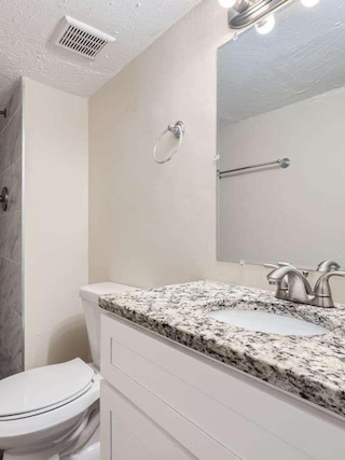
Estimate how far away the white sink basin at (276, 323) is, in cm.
77.1
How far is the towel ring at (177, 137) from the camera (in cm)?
124.0
